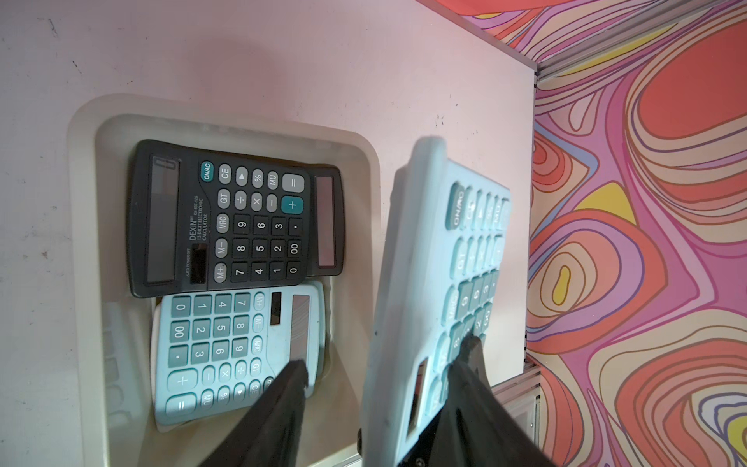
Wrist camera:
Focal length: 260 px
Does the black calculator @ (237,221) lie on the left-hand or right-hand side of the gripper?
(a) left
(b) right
(a) left
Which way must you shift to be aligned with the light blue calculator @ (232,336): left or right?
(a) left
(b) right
(a) left
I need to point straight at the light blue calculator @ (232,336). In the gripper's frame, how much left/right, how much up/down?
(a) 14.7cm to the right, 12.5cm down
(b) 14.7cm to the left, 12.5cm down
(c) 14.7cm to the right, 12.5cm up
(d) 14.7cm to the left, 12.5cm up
(b) 14.7cm to the left, 12.5cm down
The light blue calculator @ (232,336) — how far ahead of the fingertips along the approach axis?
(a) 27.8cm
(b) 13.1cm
(b) 13.1cm
